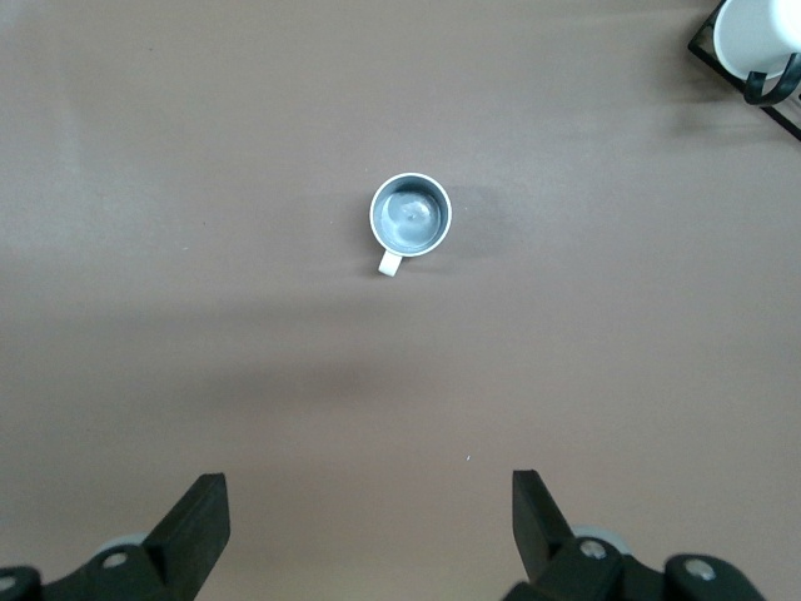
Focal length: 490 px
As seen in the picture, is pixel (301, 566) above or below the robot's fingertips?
In the picture, pixel (301, 566) is below the robot's fingertips.
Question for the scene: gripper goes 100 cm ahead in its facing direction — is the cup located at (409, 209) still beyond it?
No.
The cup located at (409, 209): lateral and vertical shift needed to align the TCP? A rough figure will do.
Getting the TCP in line with the cup located at (409, 209) takes 2 cm to the right and 12 cm up.
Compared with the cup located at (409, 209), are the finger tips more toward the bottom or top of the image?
The finger tips are nearer the bottom of the image than the cup located at (409, 209).
